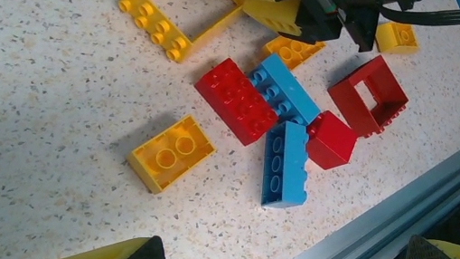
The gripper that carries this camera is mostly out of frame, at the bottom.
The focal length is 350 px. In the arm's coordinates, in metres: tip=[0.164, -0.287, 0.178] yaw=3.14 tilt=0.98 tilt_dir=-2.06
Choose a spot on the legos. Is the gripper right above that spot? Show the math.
Legos: pixel (238, 101)
Where the gripper would land: (140, 255)
Gap right in the picture ~ 0.053 m
Gap up in the picture ~ 0.112 m
Picture right, in the arm's axes = (cos(yaw), sin(yaw)) = (cos(3.14), sin(3.14)) = (-1.000, 0.002)
Picture up, in the arm's axes = (-sin(yaw), cos(yaw)) = (-0.002, -1.000)
Move = gap right * picture right + gap up * picture up = 0.053 * (-1.000, 0.002) + 0.112 * (-0.002, -1.000) = (-0.053, -0.112) m
Target = tip + move = (0.164, -0.287) + (-0.053, -0.112) = (0.111, -0.399) m
Distance to move = sqrt((-0.053)**2 + (-0.112)**2) = 0.124 m
Lined up (within 0.02 m)? 0.124 >= 0.02, so no
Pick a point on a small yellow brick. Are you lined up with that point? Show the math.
Small yellow brick: pixel (397, 36)
Where the gripper would land: (140, 255)
Gap right in the picture ~ 0.247 m
Gap up in the picture ~ 0.241 m
Picture right, in the arm's axes = (cos(yaw), sin(yaw)) = (cos(3.14), sin(3.14)) = (-1.000, 0.002)
Picture up, in the arm's axes = (-sin(yaw), cos(yaw)) = (-0.002, -1.000)
Move = gap right * picture right + gap up * picture up = 0.247 * (-1.000, 0.002) + 0.241 * (-0.002, -1.000) = (-0.247, -0.241) m
Target = tip + move = (0.164, -0.287) + (-0.247, -0.241) = (-0.083, -0.528) m
Distance to move = sqrt((-0.247)**2 + (-0.241)**2) = 0.345 m
Lined up (within 0.02 m)? 0.345 >= 0.02, so no
